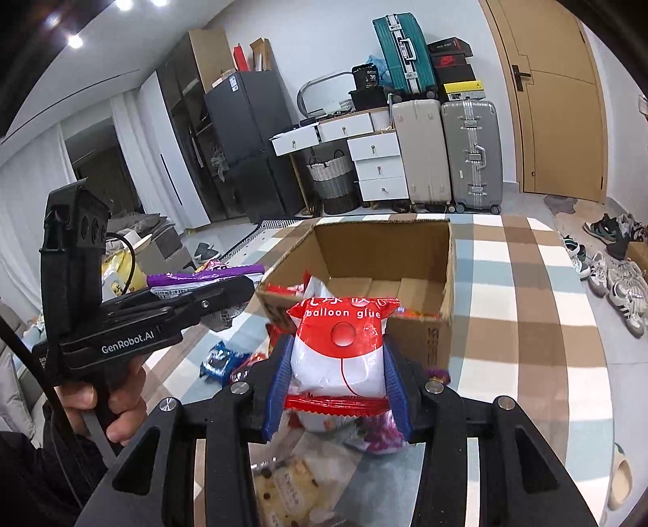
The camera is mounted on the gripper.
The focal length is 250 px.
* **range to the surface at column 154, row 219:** 4.6 ft.
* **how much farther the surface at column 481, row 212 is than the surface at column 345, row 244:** 3.4 ft.
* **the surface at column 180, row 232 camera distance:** 10.2 ft.
